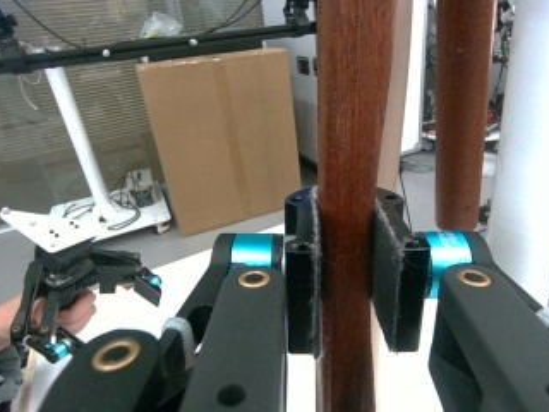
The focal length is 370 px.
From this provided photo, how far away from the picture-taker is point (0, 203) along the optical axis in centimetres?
237.0

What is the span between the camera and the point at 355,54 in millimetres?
76

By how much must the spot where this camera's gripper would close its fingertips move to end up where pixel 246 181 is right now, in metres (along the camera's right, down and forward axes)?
(-0.171, -0.146, 2.007)

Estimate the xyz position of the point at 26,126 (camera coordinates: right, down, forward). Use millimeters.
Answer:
(-1436, -465, 2268)

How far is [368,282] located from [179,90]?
6.120ft

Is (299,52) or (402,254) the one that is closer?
(402,254)

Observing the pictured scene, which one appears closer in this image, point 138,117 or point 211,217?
point 211,217

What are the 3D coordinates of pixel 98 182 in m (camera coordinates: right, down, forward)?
(-0.986, -0.131, 2.176)

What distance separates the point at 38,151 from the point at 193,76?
119.5 centimetres

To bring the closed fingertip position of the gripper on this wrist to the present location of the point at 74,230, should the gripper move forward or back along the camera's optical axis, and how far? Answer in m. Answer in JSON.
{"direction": "forward", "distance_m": 0.290}

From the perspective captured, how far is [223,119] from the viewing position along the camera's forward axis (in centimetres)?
193.9

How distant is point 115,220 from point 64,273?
6.316 ft

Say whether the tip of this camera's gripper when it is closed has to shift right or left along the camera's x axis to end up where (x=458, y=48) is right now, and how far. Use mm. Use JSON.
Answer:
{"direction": "right", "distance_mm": 42}

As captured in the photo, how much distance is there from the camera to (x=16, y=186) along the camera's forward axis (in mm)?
2367

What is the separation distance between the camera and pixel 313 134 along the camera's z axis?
2432mm

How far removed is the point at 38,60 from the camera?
39.59 inches

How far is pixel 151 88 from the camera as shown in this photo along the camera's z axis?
1.764 m

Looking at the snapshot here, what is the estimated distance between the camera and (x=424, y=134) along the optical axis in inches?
107.46

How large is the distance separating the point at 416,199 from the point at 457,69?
7.179 ft

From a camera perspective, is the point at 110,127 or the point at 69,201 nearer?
the point at 110,127

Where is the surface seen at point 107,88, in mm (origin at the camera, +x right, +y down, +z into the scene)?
(-980, -694, 2267)

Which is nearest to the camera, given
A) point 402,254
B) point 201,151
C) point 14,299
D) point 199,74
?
point 402,254

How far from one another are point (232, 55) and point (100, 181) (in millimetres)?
1035

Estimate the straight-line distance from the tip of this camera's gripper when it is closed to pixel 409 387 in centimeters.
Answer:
38.6

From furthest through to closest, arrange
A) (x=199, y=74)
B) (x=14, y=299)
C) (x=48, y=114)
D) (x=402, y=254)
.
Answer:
(x=48, y=114), (x=199, y=74), (x=14, y=299), (x=402, y=254)

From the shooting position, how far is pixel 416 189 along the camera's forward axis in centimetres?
227.4
